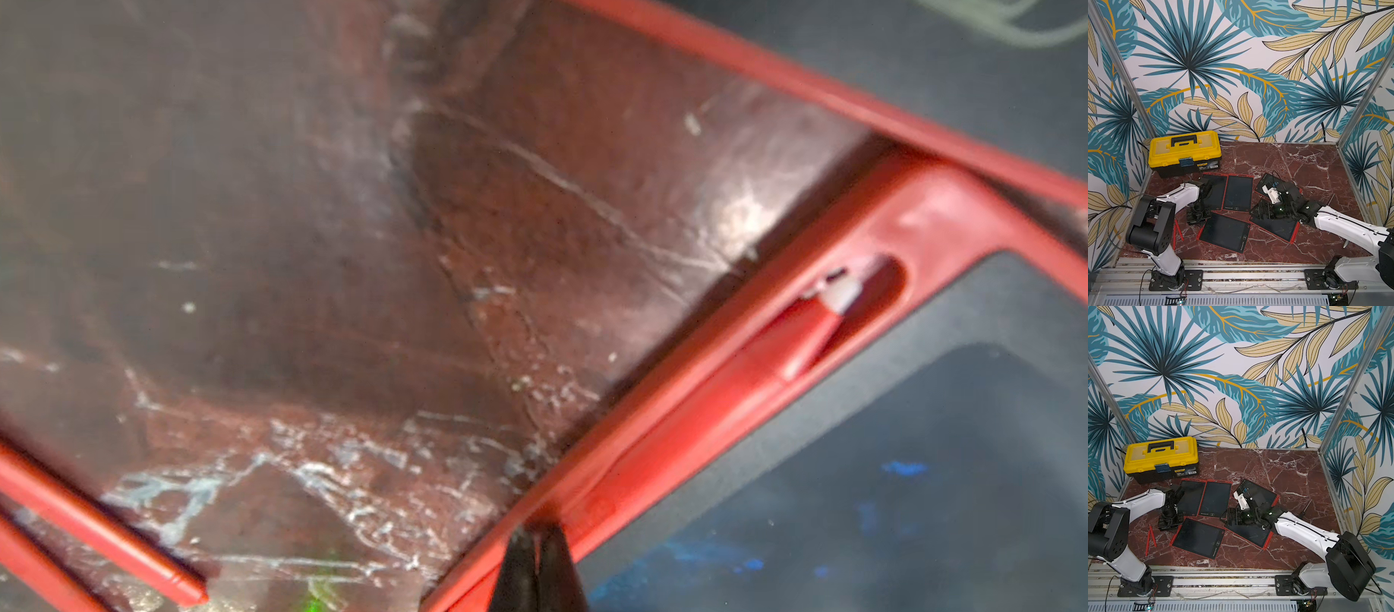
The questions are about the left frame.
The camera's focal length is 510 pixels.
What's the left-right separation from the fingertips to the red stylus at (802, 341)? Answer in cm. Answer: Relative to the jaws, the side-to-side position of the red stylus at (802, 341) is 3.4 cm right.
